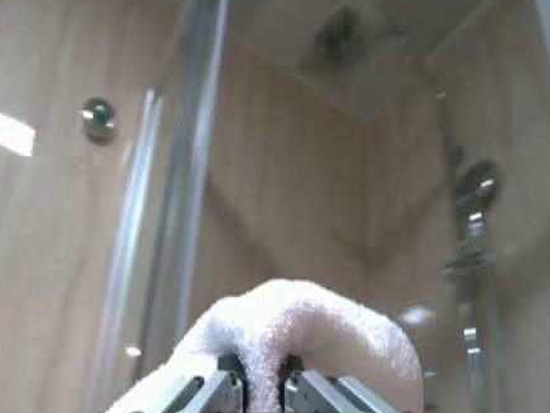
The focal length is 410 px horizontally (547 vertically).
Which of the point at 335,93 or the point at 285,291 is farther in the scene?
the point at 335,93

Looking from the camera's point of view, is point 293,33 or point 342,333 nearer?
point 342,333

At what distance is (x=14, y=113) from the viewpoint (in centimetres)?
105.8

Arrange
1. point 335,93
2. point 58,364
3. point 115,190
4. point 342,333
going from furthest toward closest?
point 335,93 → point 115,190 → point 58,364 → point 342,333

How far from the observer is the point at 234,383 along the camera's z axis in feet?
0.598

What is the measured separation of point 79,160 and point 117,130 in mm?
146

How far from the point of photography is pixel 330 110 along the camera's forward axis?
5.183 ft

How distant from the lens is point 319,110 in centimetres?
154.5

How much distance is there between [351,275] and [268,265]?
0.309 m

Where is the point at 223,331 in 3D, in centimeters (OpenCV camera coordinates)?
(-2.8, 5.0, 21.4)

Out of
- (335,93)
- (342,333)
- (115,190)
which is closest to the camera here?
(342,333)

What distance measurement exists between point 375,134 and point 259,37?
1.563ft

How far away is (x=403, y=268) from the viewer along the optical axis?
1.235m

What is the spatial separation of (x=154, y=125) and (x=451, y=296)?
2.991 feet

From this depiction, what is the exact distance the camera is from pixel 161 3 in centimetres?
149.7

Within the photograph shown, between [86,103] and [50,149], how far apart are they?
16.4cm

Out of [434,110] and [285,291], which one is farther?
[434,110]

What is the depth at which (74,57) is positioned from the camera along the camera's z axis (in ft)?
4.016

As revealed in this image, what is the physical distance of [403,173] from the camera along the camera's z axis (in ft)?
4.344

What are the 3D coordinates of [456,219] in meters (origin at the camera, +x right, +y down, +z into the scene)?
(0.472, 0.028, 1.114)

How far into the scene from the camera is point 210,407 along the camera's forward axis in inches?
5.64

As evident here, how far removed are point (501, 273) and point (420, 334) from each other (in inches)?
9.38

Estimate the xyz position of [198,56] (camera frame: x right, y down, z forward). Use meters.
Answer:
(-0.162, -0.236, 0.855)
